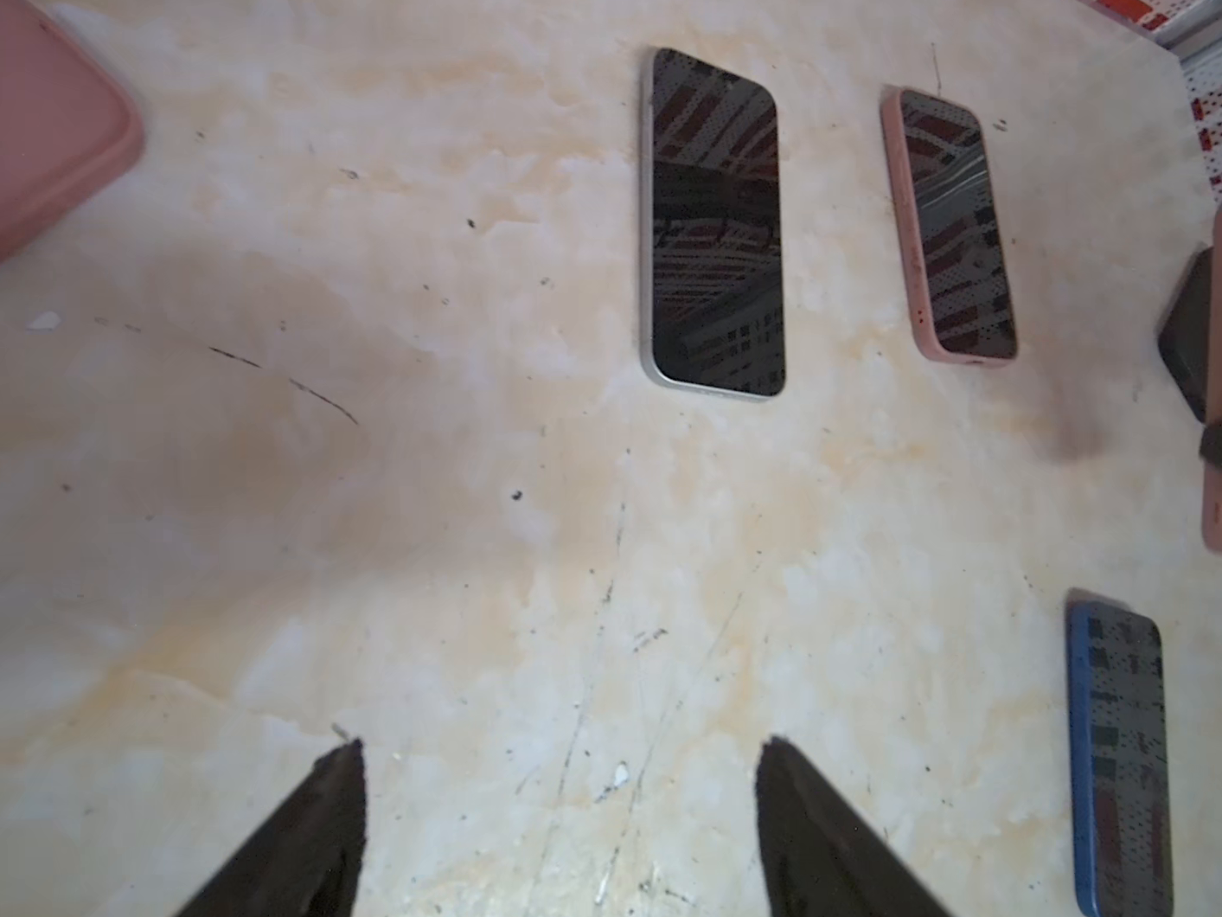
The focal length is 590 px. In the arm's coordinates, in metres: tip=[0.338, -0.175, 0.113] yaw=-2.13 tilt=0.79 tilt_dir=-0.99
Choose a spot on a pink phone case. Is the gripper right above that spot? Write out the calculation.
Pink phone case: pixel (911, 241)
Going straight down, the gripper lands at: (431, 695)
Offset right in the picture: about 0.243 m
Offset up in the picture: about 0.200 m
Picture right, in the arm's axes = (cos(yaw), sin(yaw)) = (cos(-2.13), sin(-2.13)) = (-0.531, -0.848)
Picture up, in the arm's axes = (-sin(yaw), cos(yaw)) = (0.848, -0.531)
Move = offset right * picture right + offset up * picture up = 0.243 * (-0.531, -0.848) + 0.200 * (0.848, -0.531) = (0.041, -0.312) m
New position = tip + move = (0.338, -0.175) + (0.041, -0.312) = (0.379, -0.487) m
Distance to move = sqrt(0.041^2 + (-0.312)^2) = 0.315 m
Lined up (within 0.02 m)? 0.315 >= 0.02, so no
